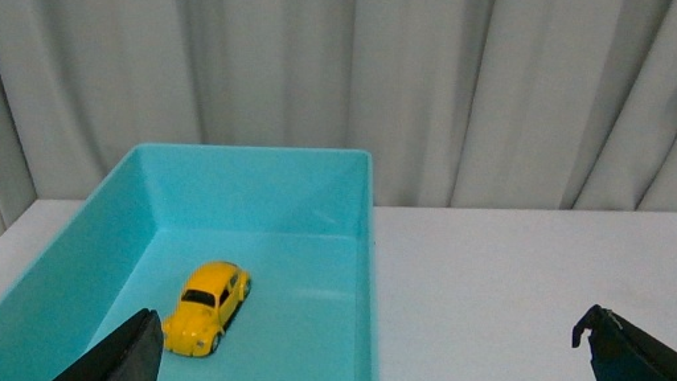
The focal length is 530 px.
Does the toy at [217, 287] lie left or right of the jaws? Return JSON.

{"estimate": "left"}

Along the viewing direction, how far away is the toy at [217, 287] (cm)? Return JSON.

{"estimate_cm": 40.2}

